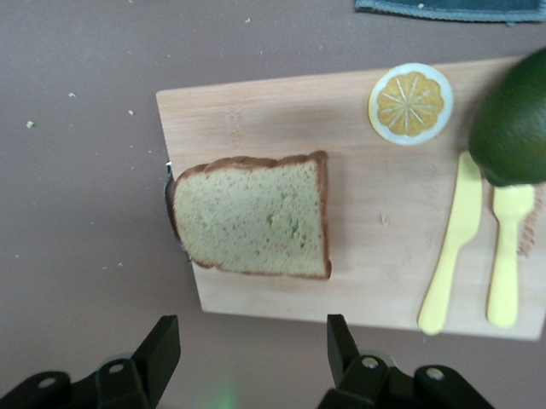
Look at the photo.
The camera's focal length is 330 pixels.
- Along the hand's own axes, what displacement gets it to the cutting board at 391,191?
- Right: 10.7 cm, up: 5.9 cm, forward: 11.4 cm
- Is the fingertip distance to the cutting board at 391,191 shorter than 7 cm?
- No
